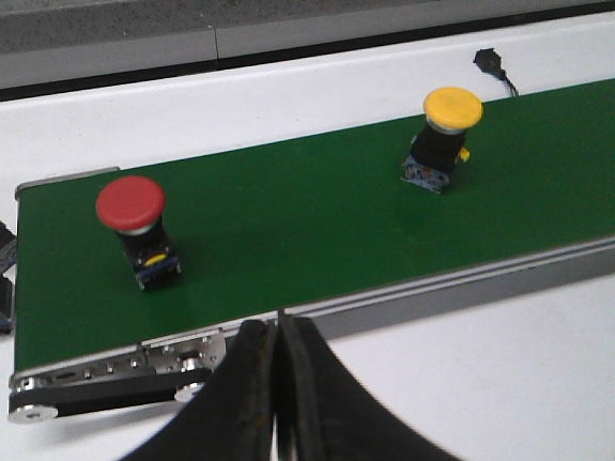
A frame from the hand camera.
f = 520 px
<question>Compared with panning left, does panning the camera right carry more or less chance of the red button at (131, 202) blocking the middle of the view? Return JSON.</question>
<answer>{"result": "less"}</answer>
<question>Panning which way, right or left, would be a mistake if you want the red button at (131, 202) centred in the shot? Return JSON.</question>
<answer>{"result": "right"}</answer>
